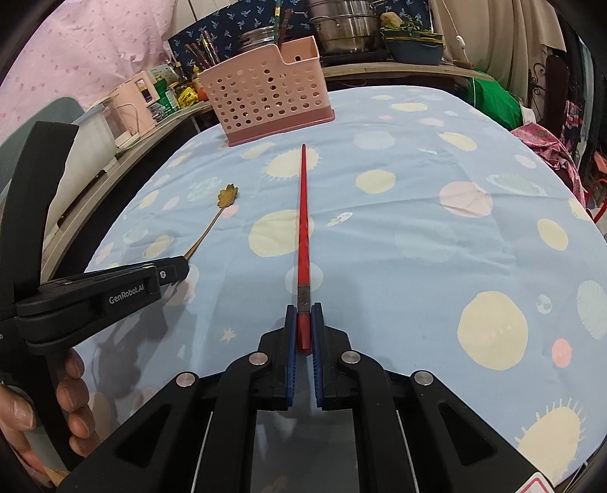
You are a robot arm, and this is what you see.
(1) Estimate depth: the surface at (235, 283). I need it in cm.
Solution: 16.0 cm
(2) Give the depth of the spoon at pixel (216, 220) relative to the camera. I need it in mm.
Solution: 219 mm
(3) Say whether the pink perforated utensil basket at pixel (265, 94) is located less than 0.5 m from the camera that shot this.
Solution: yes
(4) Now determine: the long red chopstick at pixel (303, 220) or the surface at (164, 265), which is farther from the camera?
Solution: the long red chopstick at pixel (303, 220)
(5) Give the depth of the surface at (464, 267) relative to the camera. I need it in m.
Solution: 0.120 m
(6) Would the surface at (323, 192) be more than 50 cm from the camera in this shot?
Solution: no
